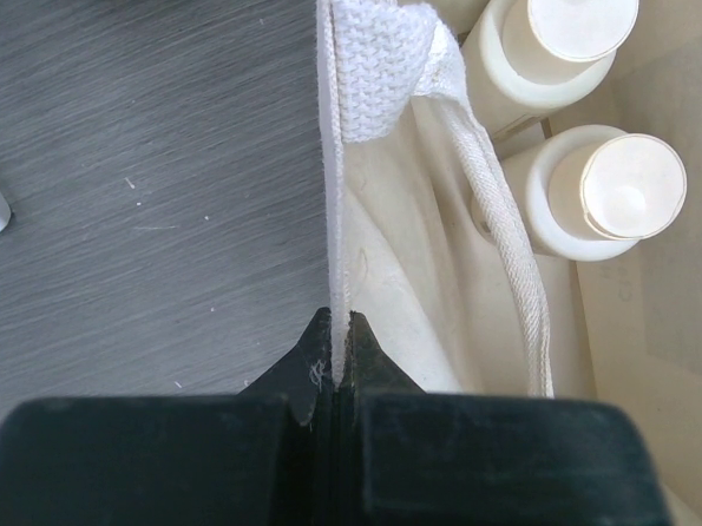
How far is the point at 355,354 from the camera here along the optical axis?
10.4 centimetres

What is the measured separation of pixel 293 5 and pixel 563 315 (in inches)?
12.38

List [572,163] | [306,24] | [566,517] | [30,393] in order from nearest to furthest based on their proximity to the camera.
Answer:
[566,517] → [572,163] → [306,24] → [30,393]

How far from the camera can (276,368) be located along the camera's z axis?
0.315 feet

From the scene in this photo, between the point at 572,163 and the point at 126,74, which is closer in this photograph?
the point at 572,163

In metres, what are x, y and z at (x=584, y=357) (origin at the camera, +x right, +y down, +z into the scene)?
(0.181, 0.074, 0.358)

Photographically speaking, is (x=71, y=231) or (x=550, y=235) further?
(x=71, y=231)

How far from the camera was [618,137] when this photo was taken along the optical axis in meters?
0.202

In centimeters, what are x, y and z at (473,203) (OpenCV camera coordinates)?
(9.2, -4.5, 34.8)

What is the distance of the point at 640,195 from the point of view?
202 millimetres

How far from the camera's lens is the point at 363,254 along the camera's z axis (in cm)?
18.7

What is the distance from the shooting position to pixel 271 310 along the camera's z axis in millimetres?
367

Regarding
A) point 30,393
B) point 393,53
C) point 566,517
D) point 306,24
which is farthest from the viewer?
point 30,393

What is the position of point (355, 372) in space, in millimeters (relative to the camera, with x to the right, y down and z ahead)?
(1, 22, 93)

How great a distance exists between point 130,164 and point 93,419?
1.221ft

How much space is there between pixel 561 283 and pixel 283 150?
0.776 feet

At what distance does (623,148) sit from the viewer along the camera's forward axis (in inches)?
7.93

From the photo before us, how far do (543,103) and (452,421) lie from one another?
9.34 inches

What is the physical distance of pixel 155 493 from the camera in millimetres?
31

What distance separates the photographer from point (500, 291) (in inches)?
14.07

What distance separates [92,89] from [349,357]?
362mm
